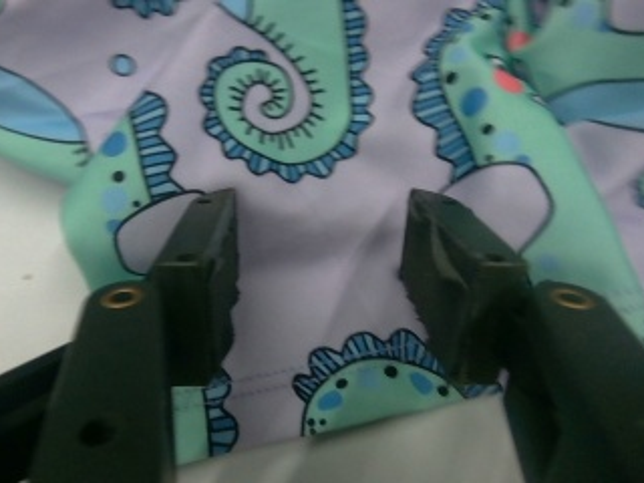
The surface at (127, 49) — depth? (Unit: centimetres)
Roughly 11.4 cm
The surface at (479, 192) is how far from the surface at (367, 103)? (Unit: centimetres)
Roughly 3.9 cm
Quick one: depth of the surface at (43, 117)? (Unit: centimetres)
Roughly 11.0 cm
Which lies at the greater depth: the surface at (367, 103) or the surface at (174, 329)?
The surface at (367, 103)
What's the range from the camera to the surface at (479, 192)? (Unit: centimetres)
Roughly 12.0 cm
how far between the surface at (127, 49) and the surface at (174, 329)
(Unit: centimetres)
Roughly 8.1 cm
